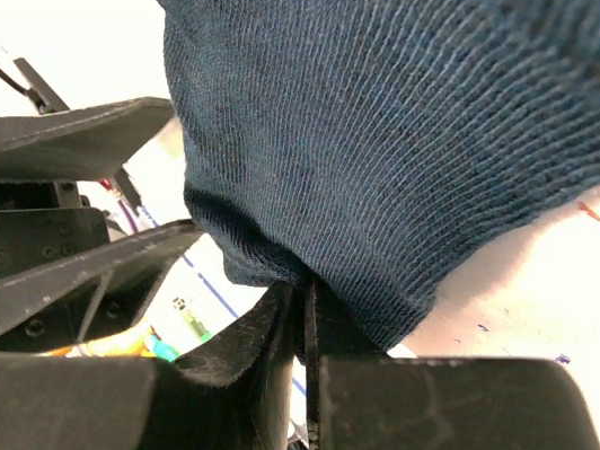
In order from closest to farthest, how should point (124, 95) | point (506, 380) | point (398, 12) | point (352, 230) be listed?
1. point (506, 380)
2. point (398, 12)
3. point (352, 230)
4. point (124, 95)

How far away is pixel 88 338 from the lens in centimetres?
19.1

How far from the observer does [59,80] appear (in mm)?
360

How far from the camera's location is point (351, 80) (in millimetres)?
75

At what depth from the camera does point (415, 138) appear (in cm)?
7.2

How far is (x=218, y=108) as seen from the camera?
109 mm

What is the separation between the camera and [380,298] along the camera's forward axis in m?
0.108

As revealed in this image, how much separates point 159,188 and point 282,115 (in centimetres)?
23.4

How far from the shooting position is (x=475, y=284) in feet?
0.301

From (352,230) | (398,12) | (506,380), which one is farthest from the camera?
(352,230)

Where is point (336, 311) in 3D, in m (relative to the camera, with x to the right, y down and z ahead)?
(0.009, 0.021, 0.105)

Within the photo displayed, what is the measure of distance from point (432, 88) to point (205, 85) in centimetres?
6.1

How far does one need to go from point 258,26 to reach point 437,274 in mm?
59

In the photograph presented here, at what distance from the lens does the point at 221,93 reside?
0.105 metres

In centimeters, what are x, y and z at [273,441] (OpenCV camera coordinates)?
(-0.5, 4.5, 9.2)

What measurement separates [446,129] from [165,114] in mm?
126

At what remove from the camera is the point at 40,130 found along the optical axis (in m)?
0.159

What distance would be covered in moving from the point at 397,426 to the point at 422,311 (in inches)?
2.93

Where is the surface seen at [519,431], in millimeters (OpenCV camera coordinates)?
(15, 14, 30)

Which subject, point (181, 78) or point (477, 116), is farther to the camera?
point (181, 78)

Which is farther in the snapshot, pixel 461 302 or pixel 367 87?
pixel 461 302

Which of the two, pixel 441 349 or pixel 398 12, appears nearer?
pixel 398 12
